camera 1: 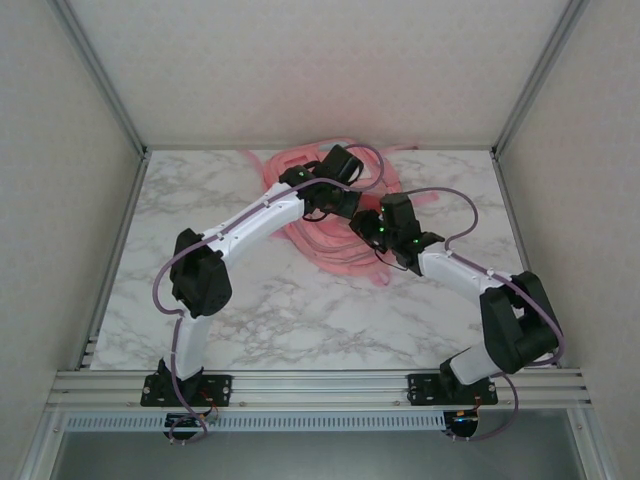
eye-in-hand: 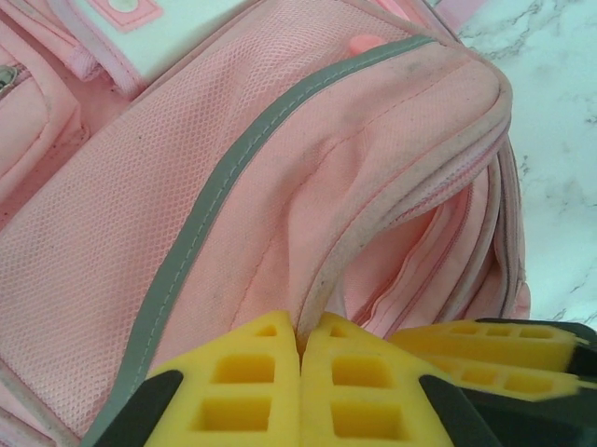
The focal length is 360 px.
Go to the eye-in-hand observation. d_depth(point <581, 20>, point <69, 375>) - 155 millimeters.
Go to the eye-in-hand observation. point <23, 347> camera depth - 151 millimeters.
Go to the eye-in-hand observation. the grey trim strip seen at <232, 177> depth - 148 millimeters.
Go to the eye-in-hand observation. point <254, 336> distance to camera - 78 millimeters.
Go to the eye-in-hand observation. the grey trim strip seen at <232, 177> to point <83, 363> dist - 99 millimeters.
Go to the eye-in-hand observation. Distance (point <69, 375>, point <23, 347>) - 24 millimeters.
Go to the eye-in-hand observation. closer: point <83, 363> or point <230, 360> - Point <230, 360>.
